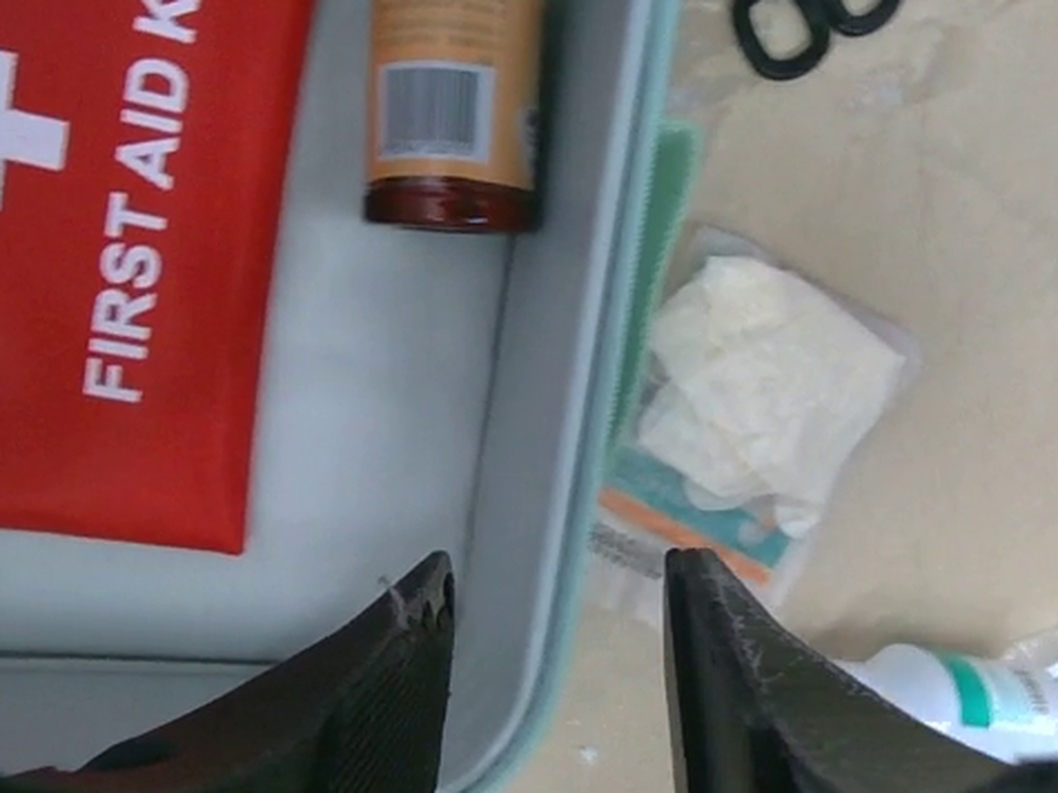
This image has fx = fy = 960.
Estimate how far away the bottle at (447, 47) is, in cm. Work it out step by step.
Physical size: about 4.1 cm
Opposite edges: (371, 45), (540, 51)
Size in pixels = sqrt((540 - 371)^2 + (51 - 45)^2) = 169 px
Depth = focal length * physical size / size in pixels = 960 * 4.1 / 169 = 23.3 cm
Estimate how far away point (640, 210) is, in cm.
21.3
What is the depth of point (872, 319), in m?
0.33
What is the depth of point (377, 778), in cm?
10.2
